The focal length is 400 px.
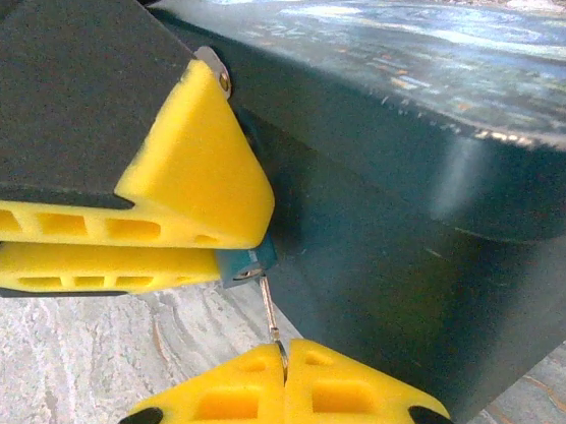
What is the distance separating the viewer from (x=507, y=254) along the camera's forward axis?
0.061m

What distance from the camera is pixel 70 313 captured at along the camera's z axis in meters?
0.219

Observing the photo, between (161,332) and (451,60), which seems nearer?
(451,60)

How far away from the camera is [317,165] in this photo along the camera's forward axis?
86 mm

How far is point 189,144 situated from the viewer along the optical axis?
2.92 inches

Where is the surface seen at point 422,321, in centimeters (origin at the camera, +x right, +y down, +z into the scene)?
(2.7, 2.1, 7.6)

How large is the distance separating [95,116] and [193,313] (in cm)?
14.6

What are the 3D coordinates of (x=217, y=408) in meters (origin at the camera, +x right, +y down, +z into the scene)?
(-0.012, 0.036, 0.073)

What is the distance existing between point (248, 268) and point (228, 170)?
0.027 m

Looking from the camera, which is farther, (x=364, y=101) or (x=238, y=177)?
(x=238, y=177)

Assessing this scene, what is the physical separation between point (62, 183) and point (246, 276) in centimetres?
5.6

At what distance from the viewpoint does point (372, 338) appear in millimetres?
96

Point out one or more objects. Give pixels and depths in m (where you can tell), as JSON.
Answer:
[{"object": "box", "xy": [411, 172], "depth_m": 0.060}, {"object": "padlock", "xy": [242, 264], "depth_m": 0.096}, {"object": "key", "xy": [270, 310]}]

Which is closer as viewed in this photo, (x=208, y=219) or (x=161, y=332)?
(x=208, y=219)

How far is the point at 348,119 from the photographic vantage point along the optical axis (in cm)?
6.8

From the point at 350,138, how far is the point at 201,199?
0.030m

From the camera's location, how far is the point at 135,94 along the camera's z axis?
2.81 inches

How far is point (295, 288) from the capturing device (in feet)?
0.417
